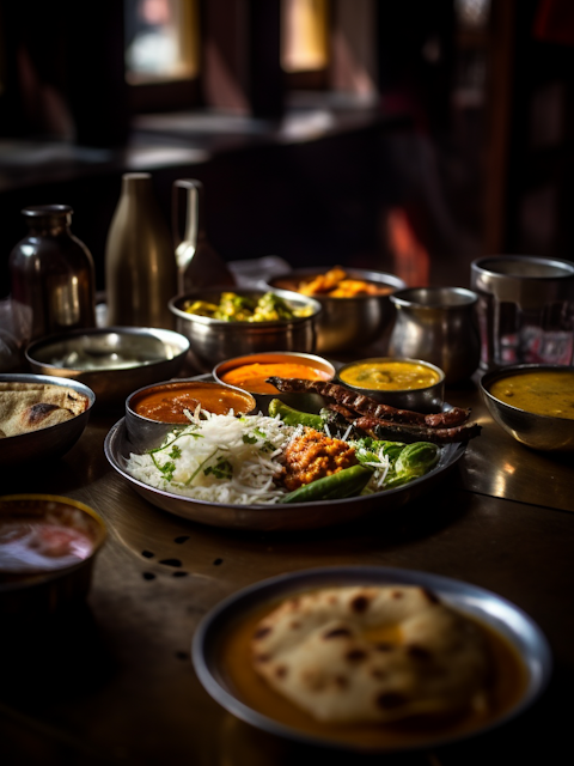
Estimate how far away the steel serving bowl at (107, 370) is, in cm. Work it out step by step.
Opposite edges: (27, 359), (189, 346)
Physical size: about 15.4 cm
Size in the image = sqrt((189 - 27)^2 + (359 - 346)^2) = 163 px
Focal length: about 1100 px
Depth = focal length * physical size / size in the image = 1100 * 15.4 / 163 = 103.9 cm
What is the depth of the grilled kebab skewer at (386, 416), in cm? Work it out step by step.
Opposite edges: (269, 382), (479, 425)
Physical size: about 16.8 cm
Size in the image = sqrt((479 - 269)^2 + (425 - 382)^2) = 214 px
Depth = focal length * physical size / size in the image = 1100 * 16.8 / 214 = 86.4 cm
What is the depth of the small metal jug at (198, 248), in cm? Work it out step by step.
Opposite edges: (190, 179), (206, 289)
Physical size: about 12.2 cm
Size in the image = sqrt((206 - 190)^2 + (289 - 179)^2) = 111 px
Depth = focal length * physical size / size in the image = 1100 * 12.2 / 111 = 120.9 cm
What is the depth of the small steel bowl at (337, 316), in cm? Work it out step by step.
Opposite edges: (267, 283), (404, 283)
Physical size: about 14.0 cm
Size in the image = 404 - 267 = 137 px
Depth = focal length * physical size / size in the image = 1100 * 14.0 / 137 = 112.4 cm
